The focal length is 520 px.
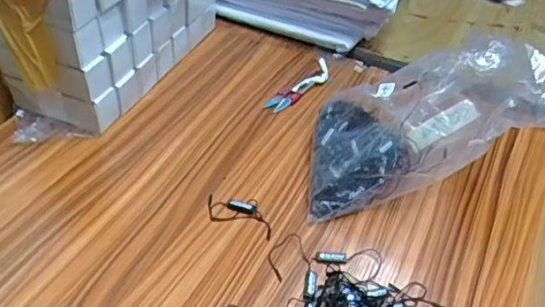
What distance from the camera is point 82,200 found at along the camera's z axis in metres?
0.53

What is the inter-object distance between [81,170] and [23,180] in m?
0.06

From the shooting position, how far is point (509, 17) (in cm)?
87.8

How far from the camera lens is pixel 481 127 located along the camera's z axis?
0.51 m

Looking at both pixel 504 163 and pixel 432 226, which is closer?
pixel 432 226

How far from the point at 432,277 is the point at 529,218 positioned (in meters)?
0.14

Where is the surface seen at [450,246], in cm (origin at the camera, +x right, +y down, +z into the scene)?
(17.4, 9.1, 50.8)

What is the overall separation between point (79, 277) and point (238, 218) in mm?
154

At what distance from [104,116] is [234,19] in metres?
0.28

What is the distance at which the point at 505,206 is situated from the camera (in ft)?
1.82

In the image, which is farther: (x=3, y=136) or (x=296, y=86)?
(x=296, y=86)

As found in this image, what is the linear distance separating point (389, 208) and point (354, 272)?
0.09 m

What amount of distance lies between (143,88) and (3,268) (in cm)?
27.3

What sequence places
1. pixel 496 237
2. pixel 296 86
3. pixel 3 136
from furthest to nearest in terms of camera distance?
pixel 296 86 → pixel 3 136 → pixel 496 237

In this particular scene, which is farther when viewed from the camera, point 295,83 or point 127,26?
point 295,83

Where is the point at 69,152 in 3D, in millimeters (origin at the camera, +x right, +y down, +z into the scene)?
(-222, -1, 569)

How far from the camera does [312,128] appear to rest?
1.967 feet

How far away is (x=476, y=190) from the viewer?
1.903 feet

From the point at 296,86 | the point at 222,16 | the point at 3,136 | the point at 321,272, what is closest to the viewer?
the point at 321,272

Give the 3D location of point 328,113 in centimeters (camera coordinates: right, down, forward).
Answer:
(6.3, -4.5, 59.0)

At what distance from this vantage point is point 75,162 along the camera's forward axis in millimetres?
562

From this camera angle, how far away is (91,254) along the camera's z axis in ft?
1.55

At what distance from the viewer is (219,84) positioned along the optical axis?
0.69 meters
